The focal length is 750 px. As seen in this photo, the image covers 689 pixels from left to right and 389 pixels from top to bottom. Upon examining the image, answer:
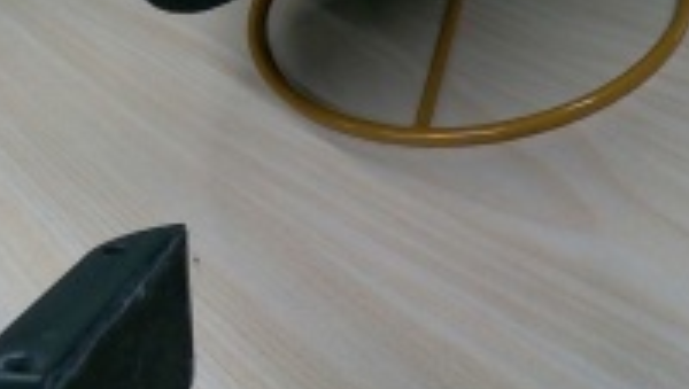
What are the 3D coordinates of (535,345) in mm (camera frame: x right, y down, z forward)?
(46, 37, 178)

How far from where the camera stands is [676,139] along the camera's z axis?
8.25 inches

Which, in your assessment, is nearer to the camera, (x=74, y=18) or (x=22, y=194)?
(x=22, y=194)

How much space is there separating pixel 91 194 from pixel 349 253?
0.301ft

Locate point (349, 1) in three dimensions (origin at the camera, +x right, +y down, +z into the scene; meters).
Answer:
(0.002, -0.073, 0.285)

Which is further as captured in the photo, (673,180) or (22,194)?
(22,194)

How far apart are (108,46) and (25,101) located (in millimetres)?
37

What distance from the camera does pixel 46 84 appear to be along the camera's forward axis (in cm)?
29.1

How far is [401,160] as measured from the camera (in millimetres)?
227

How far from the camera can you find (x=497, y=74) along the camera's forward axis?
0.793 feet

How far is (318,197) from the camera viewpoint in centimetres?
22.4

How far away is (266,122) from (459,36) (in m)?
0.07

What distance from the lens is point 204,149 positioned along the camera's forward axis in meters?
0.25

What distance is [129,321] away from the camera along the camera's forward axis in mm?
74

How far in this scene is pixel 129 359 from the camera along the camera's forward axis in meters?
0.07

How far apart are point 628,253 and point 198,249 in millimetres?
120

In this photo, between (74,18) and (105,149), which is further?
(74,18)

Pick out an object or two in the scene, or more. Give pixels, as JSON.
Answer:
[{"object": "gold wire stand", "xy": [477, 8]}]
